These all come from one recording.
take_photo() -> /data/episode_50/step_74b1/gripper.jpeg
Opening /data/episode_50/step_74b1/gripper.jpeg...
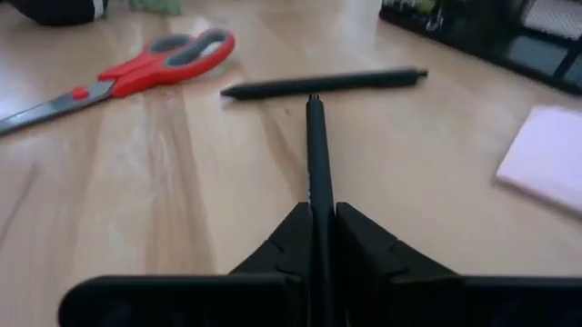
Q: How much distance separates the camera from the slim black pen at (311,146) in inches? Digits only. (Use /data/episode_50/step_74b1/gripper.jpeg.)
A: 5.3
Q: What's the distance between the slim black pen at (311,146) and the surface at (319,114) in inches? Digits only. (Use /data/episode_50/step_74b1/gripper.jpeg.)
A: 1.0
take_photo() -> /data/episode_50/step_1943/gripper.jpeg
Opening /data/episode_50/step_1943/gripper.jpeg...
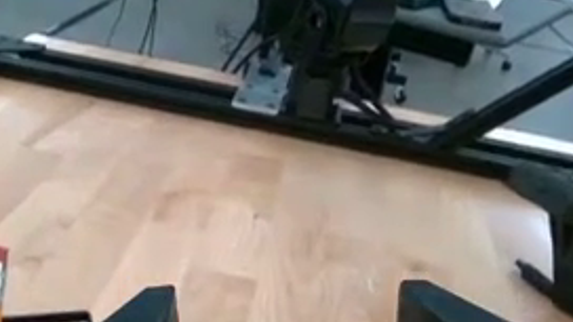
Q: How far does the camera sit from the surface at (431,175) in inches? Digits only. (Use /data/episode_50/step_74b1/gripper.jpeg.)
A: 5.3
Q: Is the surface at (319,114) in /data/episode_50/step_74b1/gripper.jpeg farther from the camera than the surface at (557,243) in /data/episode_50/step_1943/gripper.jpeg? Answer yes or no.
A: No.
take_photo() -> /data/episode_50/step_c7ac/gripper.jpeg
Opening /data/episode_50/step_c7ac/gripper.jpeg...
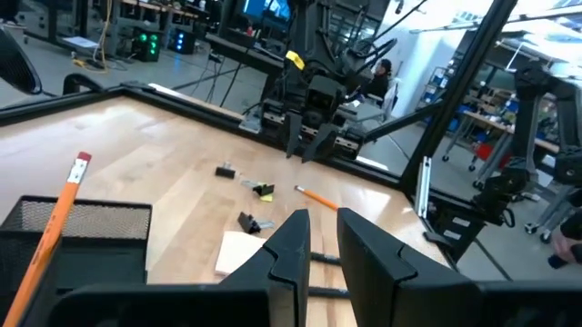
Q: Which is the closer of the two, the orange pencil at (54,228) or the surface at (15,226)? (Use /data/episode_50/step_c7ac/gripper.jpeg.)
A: orange pencil at (54,228)
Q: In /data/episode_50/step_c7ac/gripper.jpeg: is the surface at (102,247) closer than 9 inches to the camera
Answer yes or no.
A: No.
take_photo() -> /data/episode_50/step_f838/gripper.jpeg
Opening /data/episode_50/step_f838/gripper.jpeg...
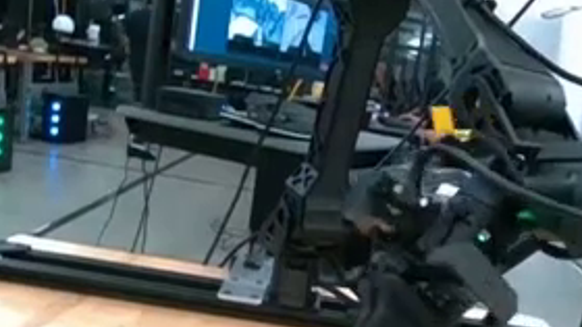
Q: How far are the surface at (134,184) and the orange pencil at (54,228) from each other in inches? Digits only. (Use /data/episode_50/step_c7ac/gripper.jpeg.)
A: 10.3
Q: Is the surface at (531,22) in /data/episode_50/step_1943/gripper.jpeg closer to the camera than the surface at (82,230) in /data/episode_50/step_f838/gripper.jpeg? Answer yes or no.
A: Yes.
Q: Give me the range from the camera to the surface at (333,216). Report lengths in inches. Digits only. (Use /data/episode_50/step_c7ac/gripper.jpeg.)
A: 20.1
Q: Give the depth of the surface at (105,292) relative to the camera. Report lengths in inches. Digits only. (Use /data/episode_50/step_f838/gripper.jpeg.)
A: 30.3
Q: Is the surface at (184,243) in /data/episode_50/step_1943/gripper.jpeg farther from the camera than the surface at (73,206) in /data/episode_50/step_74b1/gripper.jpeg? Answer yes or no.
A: Yes.
